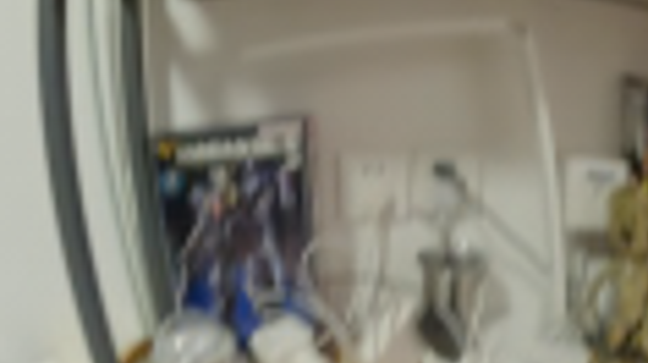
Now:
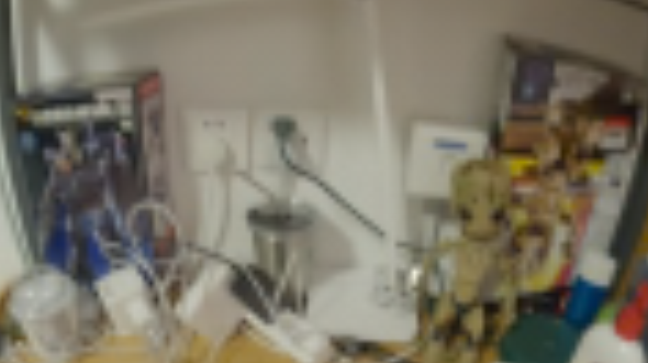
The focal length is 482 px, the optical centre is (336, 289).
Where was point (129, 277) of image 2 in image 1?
[289, 329]
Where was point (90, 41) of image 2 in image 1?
[235, 83]
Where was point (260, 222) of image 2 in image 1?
[431, 264]
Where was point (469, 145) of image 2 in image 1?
[615, 175]
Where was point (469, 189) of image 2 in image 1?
[630, 210]
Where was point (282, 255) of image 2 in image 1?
[456, 295]
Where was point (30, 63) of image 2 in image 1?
[162, 105]
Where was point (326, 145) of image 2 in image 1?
[481, 189]
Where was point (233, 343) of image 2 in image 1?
out of view
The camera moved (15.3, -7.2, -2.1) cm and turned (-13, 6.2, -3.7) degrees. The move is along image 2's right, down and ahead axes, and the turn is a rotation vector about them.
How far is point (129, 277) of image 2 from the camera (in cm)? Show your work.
Match in image 1: (289, 329)
Lens distortion: too large to triangulate
Depth by eye ≈ 58.3 cm
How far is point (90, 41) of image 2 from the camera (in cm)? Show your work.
Match in image 1: (235, 83)
Lens distortion: too large to triangulate
Depth by eye ≈ 50.5 cm
